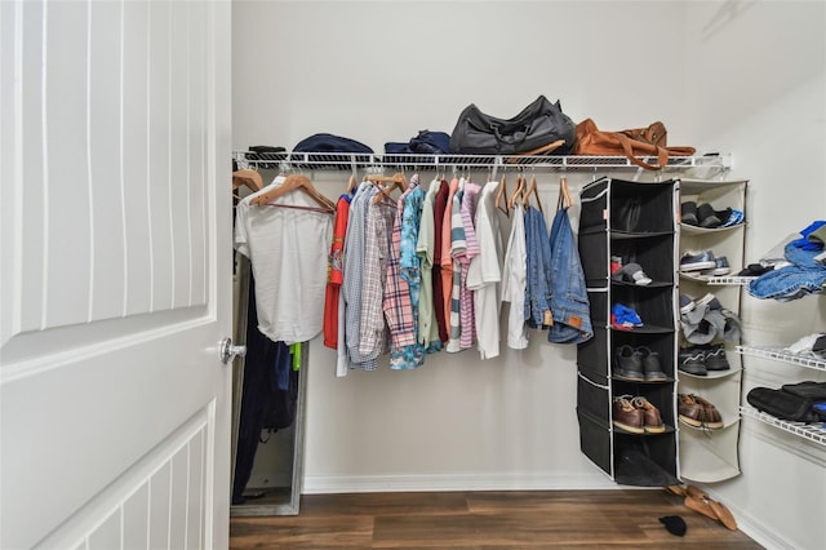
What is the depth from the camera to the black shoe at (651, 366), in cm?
165.2
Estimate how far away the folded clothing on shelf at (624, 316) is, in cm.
165.2
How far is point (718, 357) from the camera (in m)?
1.655
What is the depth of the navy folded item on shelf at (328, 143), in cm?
172.5
